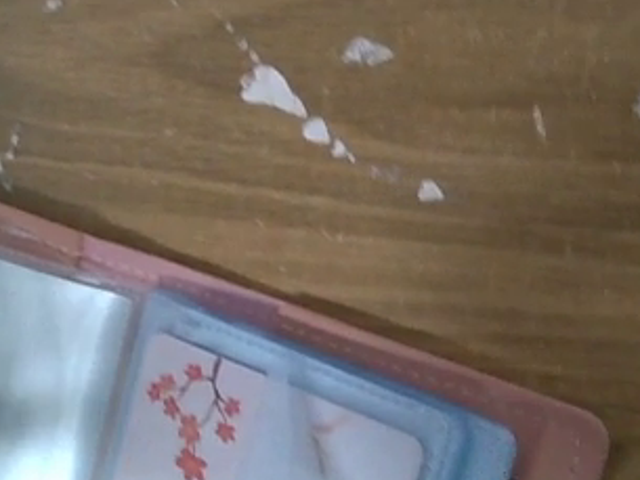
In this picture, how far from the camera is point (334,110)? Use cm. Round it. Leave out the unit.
14
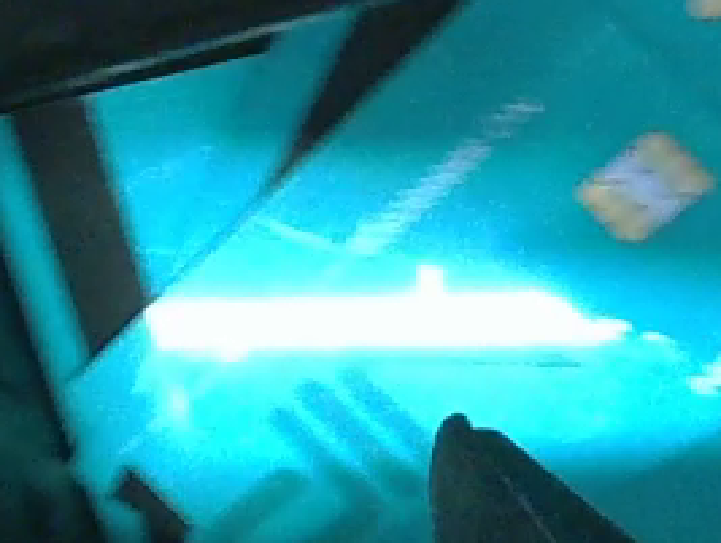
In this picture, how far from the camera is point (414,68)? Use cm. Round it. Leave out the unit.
12
